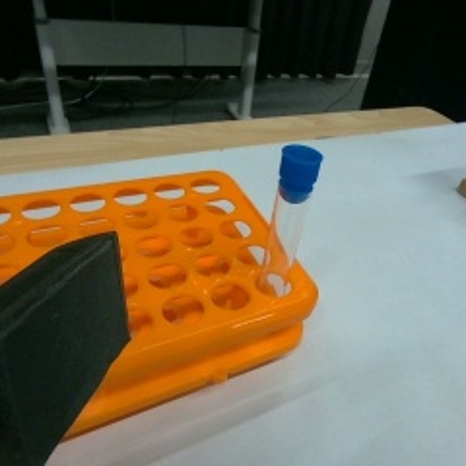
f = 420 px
Input: Teleop here, how wide is the blue cap at (301, 160) so I can set the jaws? I need it in inches.
Output: 0.6 in
Input: Before I go further, how long is the blue cap at (301, 160)? I need it in inches.
Output: 0.9 in
